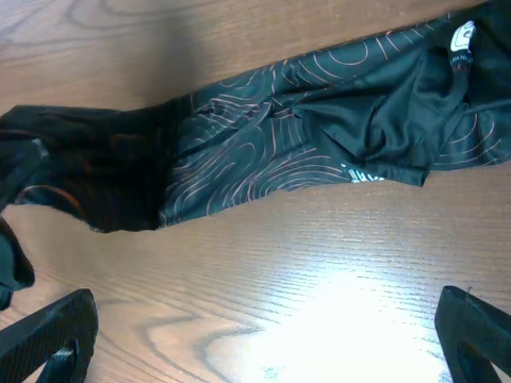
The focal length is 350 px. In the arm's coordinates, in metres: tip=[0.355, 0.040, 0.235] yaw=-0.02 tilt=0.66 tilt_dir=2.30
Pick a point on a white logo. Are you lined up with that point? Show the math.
White logo: pixel (462, 36)
Spot straight below the gripper: (393, 239)
Offset right in the image ~ 0.057 m
Offset up in the image ~ 0.159 m
Image right, in the arm's axes = (cos(yaw), sin(yaw)) = (cos(-0.02), sin(-0.02)) = (1.000, -0.020)
Image up, in the arm's axes = (-sin(yaw), cos(yaw)) = (0.020, 1.000)
Move = offset right * image right + offset up * image up = 0.057 * (1.000, -0.020) + 0.159 * (0.020, 1.000) = (0.060, 0.158) m
Target = tip + move = (0.355, 0.040) + (0.060, 0.158) = (0.415, 0.198) m
Length of the move = sqrt(0.060**2 + 0.158**2) = 0.169 m
Lined up (within 0.02 m)? 0.169 >= 0.02, so no
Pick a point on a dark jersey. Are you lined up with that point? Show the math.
Dark jersey: pixel (472, 89)
Spot straight below the gripper: (393, 239)
Offset right in the image ~ 0.062 m
Offset up in the image ~ 0.117 m
Image right, in the arm's axes = (cos(yaw), sin(yaw)) = (cos(-0.02), sin(-0.02)) = (1.000, -0.020)
Image up, in the arm's axes = (-sin(yaw), cos(yaw)) = (0.020, 1.000)
Move = offset right * image right + offset up * image up = 0.062 * (1.000, -0.020) + 0.117 * (0.020, 1.000) = (0.064, 0.116) m
Target = tip + move = (0.355, 0.040) + (0.064, 0.116) = (0.419, 0.156) m
Length of the move = sqrt(0.064**2 + 0.116**2) = 0.132 m
Lined up (within 0.02 m)? 0.132 >= 0.02, so no
